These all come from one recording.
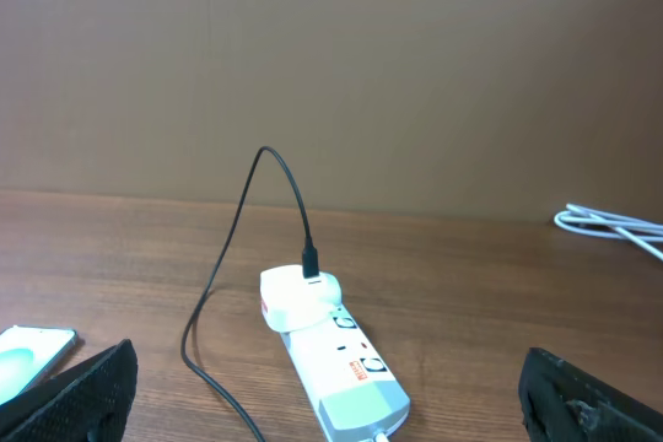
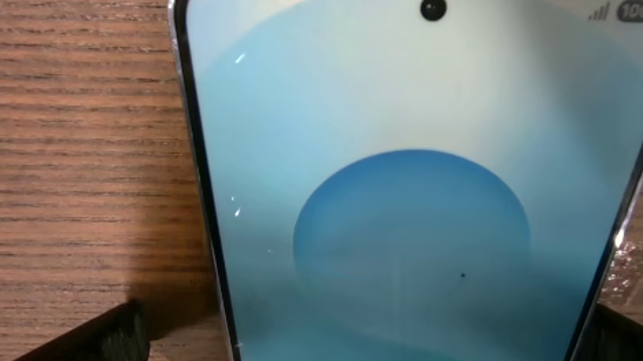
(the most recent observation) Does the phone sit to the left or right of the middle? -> Right
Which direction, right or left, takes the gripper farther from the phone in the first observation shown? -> Right
